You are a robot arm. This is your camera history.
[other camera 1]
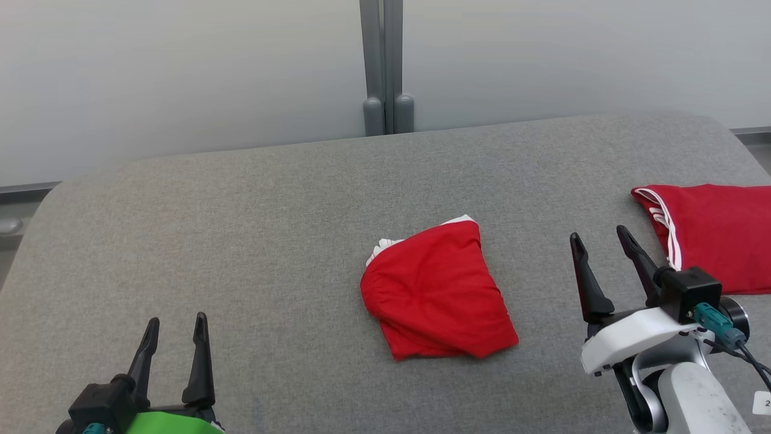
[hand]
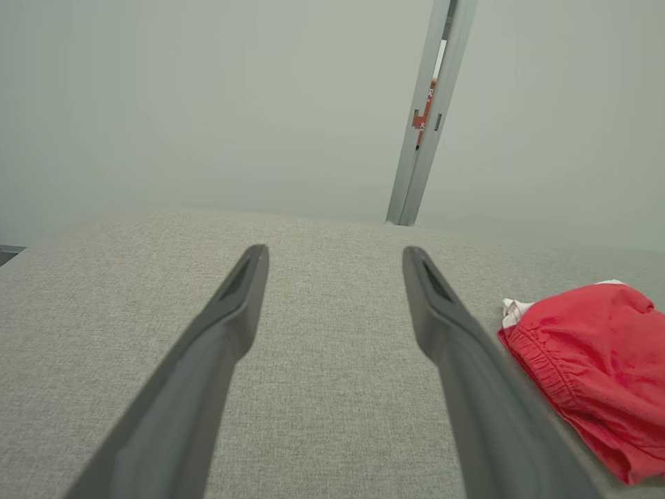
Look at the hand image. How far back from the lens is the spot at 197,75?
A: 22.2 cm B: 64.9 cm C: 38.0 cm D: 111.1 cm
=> B
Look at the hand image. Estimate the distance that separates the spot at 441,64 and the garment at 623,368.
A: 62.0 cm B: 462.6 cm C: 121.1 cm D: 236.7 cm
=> A
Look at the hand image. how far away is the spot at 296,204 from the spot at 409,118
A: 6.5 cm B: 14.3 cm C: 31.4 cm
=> C
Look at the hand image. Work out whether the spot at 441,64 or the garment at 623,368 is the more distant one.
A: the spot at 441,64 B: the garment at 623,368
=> A
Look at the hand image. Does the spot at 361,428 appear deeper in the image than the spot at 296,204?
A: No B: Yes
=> A
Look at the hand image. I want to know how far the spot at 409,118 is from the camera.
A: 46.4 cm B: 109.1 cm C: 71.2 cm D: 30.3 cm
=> C
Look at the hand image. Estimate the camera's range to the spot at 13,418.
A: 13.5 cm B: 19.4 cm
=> B
